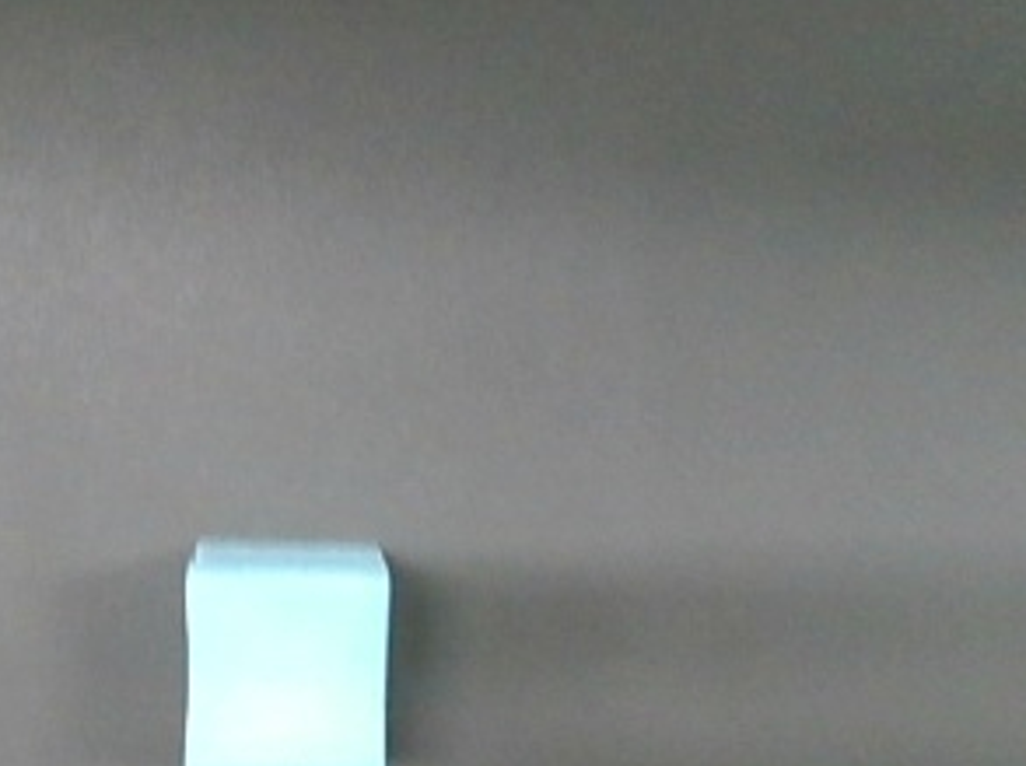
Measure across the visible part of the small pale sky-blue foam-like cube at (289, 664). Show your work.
Physical size ≈ 5.5 cm
Opposite edges: (191, 662), (387, 667)
Apparent size = sqrt((387 - 191)^2 + (667 - 662)^2) = 196 px
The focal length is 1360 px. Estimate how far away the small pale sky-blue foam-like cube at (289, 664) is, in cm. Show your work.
Depth = focal length * physical size / apparent size = 1360 * 5.5 / 196 = 38.2 cm
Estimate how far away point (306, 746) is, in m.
0.39
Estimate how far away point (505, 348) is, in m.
0.43
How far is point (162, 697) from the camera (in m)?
0.45
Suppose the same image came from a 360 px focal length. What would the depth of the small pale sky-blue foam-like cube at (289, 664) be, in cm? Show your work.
Depth = focal length * physical size / apparent size = 360 * 5.5 / 196 = 10.1 cm
